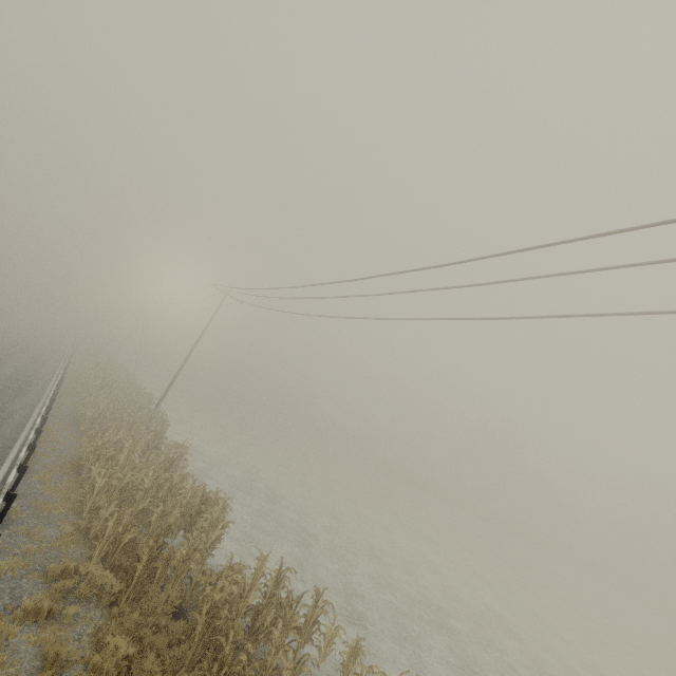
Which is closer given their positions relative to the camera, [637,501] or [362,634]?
[362,634]

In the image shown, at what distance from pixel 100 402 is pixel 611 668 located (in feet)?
108

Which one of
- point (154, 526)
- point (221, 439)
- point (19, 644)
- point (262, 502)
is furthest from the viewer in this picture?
point (221, 439)

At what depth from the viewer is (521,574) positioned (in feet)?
106

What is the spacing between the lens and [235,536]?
48.8ft

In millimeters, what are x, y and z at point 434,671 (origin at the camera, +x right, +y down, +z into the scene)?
(3295, 11361, 11523)

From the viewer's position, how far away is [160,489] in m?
13.2

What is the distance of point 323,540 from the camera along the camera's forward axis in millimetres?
18844

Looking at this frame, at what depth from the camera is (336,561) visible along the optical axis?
16828 millimetres

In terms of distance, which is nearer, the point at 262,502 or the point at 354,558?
the point at 354,558

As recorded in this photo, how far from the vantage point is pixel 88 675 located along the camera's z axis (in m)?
6.36

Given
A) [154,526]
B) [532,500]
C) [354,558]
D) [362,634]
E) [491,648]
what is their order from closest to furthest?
[154,526] < [362,634] < [491,648] < [354,558] < [532,500]

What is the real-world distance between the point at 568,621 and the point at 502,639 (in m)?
12.8

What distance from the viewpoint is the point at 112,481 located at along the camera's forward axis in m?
11.4
